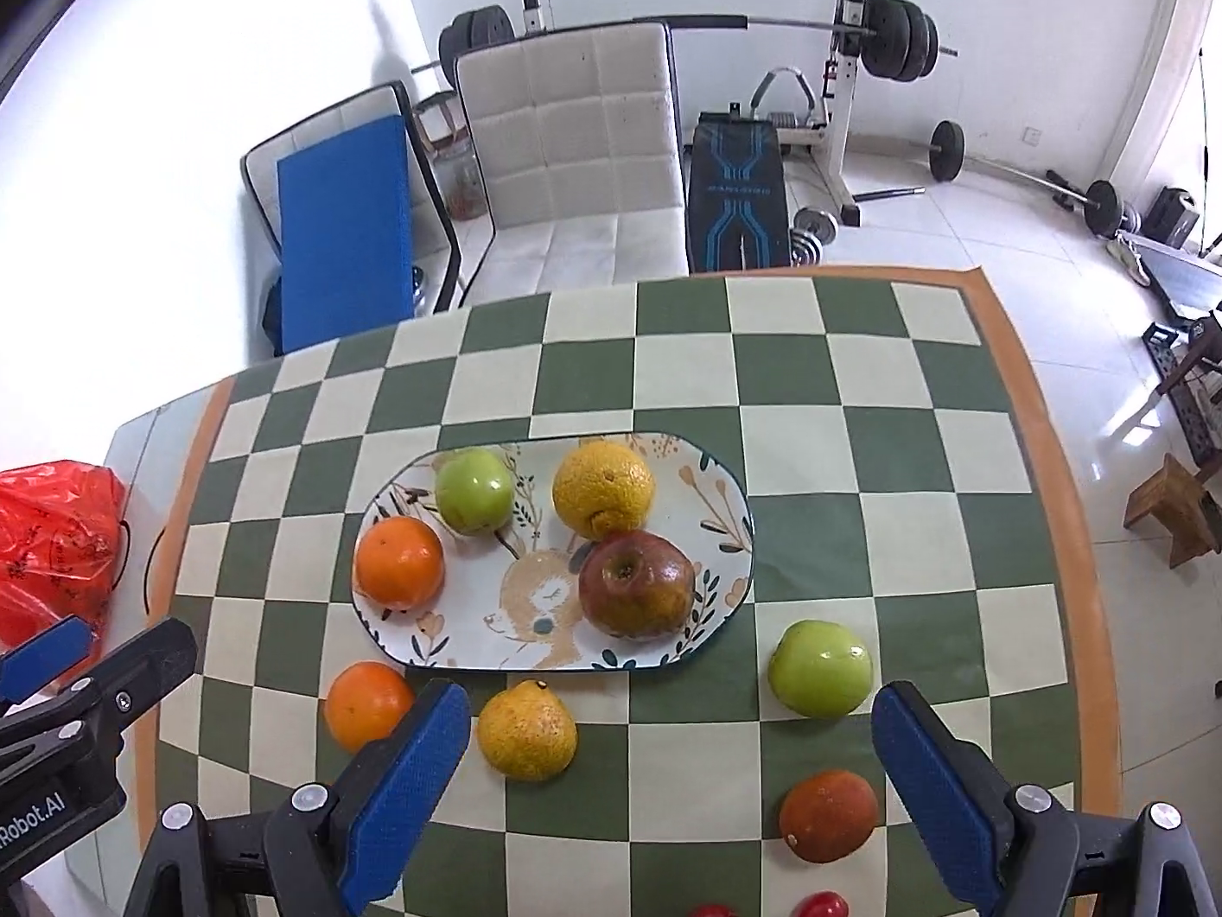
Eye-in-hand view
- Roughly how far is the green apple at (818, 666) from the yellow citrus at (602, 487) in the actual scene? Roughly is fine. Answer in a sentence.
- The vector from the green apple at (818, 666) to the yellow citrus at (602, 487) has a length of 6 inches.
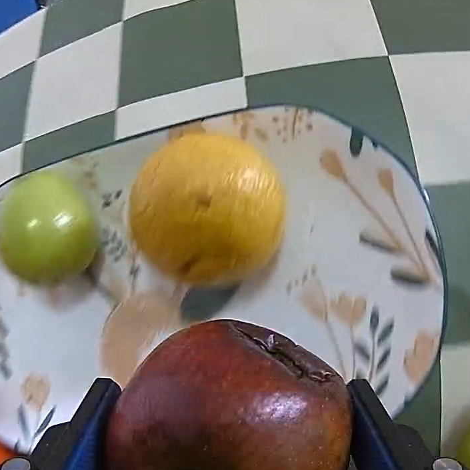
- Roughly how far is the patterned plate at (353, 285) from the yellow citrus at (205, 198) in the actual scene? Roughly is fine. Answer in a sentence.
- The vector from the patterned plate at (353, 285) to the yellow citrus at (205, 198) has a length of 3 inches.
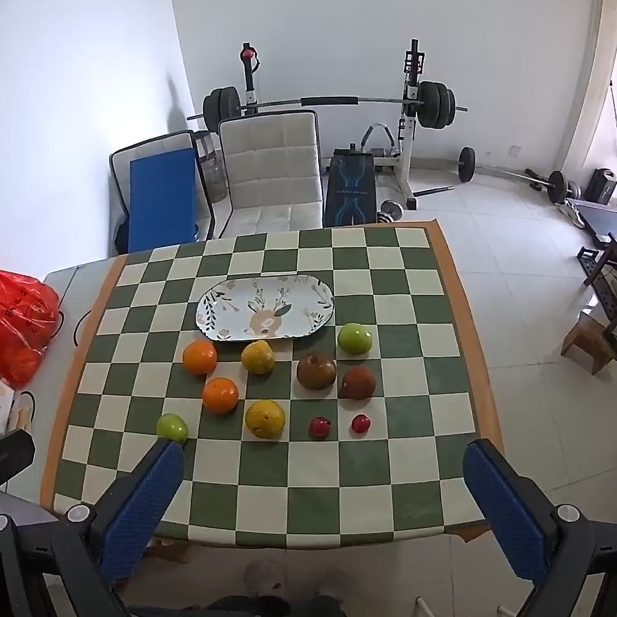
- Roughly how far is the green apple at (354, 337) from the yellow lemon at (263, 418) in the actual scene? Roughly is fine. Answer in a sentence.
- The vector from the green apple at (354, 337) to the yellow lemon at (263, 418) has a length of 8 inches.
